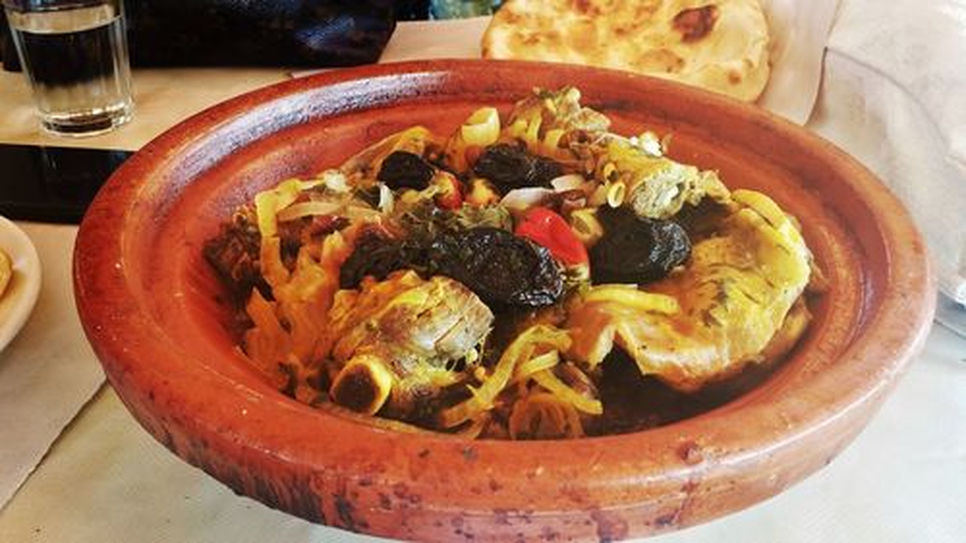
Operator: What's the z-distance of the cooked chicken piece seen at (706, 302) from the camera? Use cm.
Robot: The camera is separated from the cooked chicken piece seen at (706, 302) by 47.7 cm.
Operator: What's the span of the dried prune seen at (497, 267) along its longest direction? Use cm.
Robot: In the real world, the longest dimension of the dried prune seen at (497, 267) is about 4.6 cm.
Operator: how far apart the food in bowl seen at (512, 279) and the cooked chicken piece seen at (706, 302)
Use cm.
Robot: The direct distance between the food in bowl seen at (512, 279) and the cooked chicken piece seen at (706, 302) works out to 6.5 cm.
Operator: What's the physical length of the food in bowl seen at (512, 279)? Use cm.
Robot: Lengthwise, the food in bowl seen at (512, 279) comes in at around 19.7 cm.
